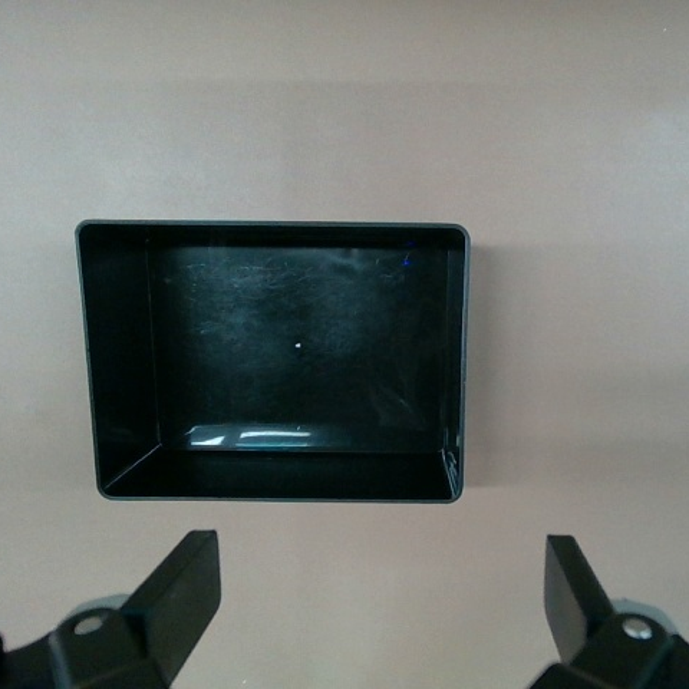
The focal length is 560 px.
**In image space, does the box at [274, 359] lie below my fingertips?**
No.

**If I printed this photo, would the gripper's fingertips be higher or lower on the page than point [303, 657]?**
Higher.

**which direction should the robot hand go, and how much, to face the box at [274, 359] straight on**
13.6 cm to the left and 0.1 cm up.

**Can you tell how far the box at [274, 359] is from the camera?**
~56.0 cm.

